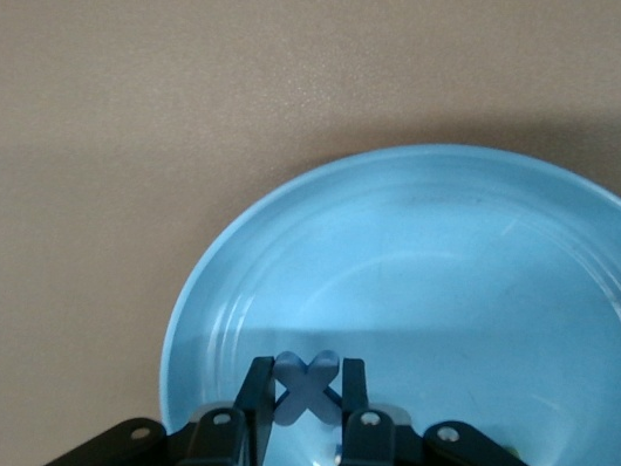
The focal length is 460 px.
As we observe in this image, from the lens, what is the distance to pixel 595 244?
0.147m

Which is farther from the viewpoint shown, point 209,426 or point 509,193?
point 509,193

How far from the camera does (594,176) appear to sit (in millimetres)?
155

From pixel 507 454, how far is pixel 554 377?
0.267ft

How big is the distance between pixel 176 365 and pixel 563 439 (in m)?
0.152

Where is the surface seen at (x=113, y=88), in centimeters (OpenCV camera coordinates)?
(-7.8, -5.7, 18.2)

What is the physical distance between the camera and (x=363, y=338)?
178mm

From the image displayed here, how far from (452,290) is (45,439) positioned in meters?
0.208

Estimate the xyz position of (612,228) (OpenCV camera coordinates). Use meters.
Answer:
(0.097, -0.001, 0.140)

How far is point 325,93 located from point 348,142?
0.020m

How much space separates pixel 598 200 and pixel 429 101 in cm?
6.5

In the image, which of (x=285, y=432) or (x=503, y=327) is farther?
(x=285, y=432)

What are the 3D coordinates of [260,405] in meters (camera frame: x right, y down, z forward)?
(-0.015, 0.051, 0.135)

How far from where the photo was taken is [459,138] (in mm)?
161

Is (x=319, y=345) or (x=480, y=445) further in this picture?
(x=319, y=345)

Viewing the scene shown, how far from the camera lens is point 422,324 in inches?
6.79

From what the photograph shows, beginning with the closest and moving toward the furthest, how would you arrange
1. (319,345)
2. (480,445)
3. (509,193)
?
(480,445)
(509,193)
(319,345)

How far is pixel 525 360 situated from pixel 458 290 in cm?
3.7

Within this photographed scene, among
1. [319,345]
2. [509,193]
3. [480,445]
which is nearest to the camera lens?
[480,445]

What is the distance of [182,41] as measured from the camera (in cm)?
17.3

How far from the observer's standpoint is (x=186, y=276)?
194 mm

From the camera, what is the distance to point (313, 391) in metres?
0.150

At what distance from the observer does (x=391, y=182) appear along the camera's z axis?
0.156 metres
